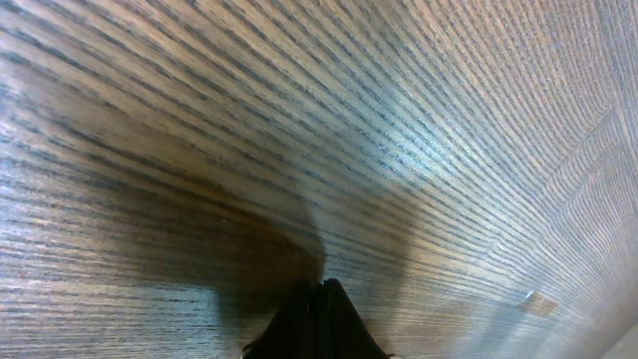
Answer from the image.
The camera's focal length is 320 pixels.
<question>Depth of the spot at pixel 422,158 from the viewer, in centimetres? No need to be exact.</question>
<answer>9 cm</answer>
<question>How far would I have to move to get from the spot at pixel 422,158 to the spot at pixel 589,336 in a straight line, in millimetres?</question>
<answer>554 mm</answer>
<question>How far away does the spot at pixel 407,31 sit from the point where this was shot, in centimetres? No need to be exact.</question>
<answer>7 cm</answer>
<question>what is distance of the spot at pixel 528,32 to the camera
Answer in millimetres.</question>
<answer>86 mm</answer>
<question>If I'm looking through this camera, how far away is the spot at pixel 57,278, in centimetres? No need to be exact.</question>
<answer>6 cm</answer>
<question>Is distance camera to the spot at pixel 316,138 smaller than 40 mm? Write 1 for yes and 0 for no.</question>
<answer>0</answer>
